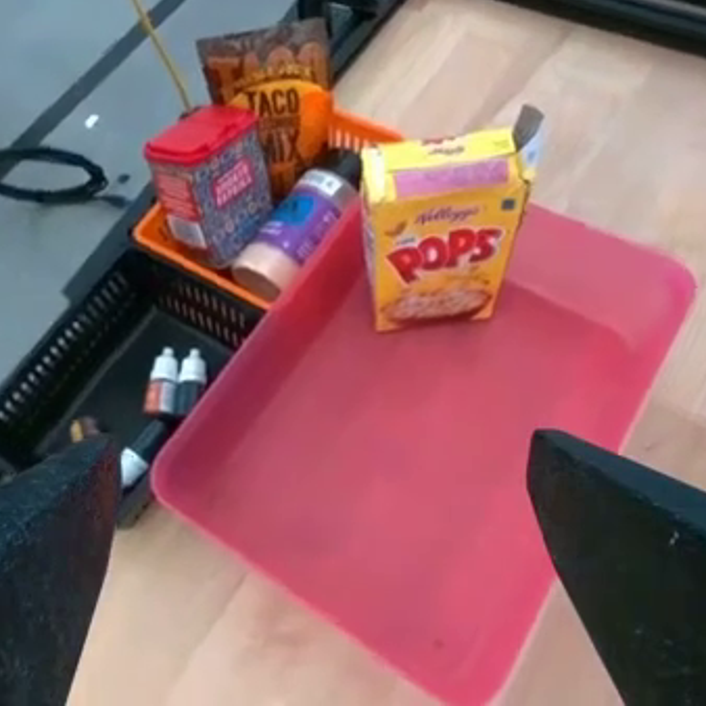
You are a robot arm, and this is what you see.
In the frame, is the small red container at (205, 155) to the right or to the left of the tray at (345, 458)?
Left.

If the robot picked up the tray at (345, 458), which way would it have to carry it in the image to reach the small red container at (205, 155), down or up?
Up.

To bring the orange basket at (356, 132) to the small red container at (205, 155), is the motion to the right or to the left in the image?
Left.

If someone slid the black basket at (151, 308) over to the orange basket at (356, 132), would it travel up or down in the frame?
Up.

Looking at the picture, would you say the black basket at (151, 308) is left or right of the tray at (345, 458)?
Left.

